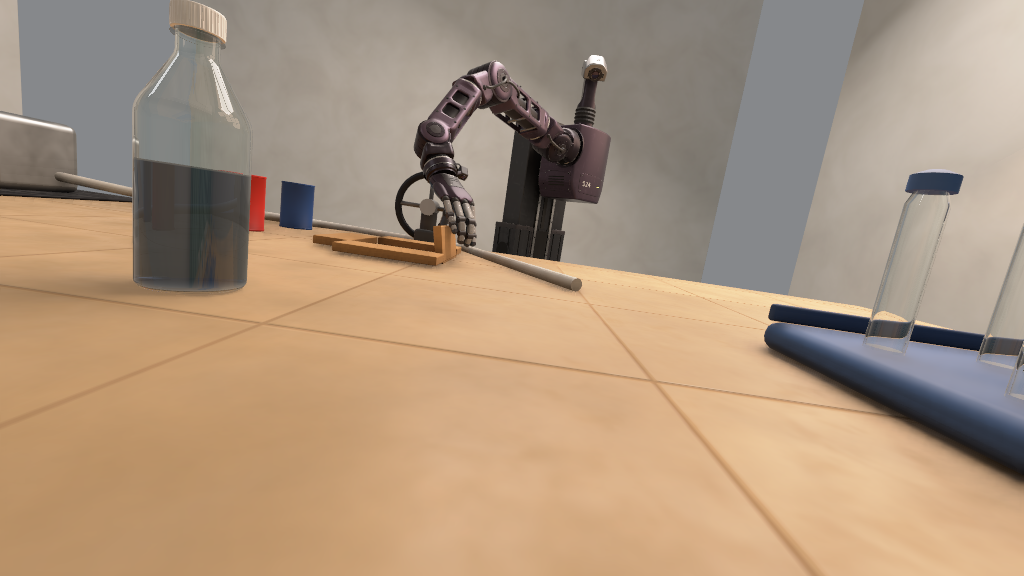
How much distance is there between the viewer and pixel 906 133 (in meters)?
1.737

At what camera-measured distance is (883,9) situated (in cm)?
195.4

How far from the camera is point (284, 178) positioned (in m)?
3.469

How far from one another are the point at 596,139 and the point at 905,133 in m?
1.512

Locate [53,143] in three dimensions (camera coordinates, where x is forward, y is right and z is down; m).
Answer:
(0.840, -0.946, -0.298)

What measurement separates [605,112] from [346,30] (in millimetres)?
2191

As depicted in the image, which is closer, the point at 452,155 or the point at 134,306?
the point at 134,306

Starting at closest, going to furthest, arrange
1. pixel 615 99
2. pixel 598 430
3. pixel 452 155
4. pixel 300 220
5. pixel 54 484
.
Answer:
pixel 54 484 < pixel 598 430 < pixel 452 155 < pixel 300 220 < pixel 615 99

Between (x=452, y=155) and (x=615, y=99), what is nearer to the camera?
(x=452, y=155)

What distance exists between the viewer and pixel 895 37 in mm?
1863

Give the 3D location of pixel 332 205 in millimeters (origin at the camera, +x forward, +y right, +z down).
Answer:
(3497, -1542, -709)

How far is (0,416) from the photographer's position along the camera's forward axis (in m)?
0.132

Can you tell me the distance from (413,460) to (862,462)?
0.204 metres

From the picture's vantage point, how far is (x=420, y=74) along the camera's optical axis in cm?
331.4

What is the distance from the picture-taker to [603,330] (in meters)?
0.375

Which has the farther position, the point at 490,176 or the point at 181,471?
the point at 490,176

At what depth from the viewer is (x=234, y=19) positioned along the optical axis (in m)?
3.279

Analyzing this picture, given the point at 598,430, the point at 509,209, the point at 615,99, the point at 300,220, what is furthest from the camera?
the point at 615,99

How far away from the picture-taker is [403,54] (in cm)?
329.3

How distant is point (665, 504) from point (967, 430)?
20.8cm

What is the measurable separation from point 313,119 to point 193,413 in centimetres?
386.5

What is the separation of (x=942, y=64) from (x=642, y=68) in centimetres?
198.0

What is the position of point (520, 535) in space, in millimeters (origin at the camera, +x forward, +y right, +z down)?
(114, 2, 70)
